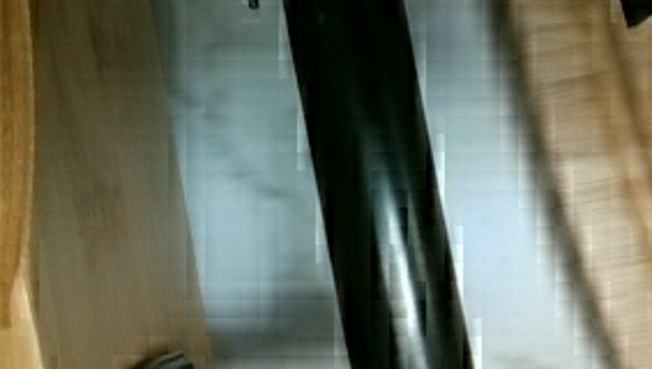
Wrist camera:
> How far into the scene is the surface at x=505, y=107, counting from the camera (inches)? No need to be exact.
Approximately 8 inches.
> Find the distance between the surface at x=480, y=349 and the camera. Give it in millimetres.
Approximately 212 millimetres.
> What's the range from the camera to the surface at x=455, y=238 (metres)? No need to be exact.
Approximately 0.21 metres.
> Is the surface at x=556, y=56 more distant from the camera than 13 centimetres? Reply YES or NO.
YES.
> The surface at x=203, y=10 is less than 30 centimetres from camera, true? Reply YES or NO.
YES.
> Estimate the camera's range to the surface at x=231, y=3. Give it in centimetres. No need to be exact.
Approximately 21 centimetres.
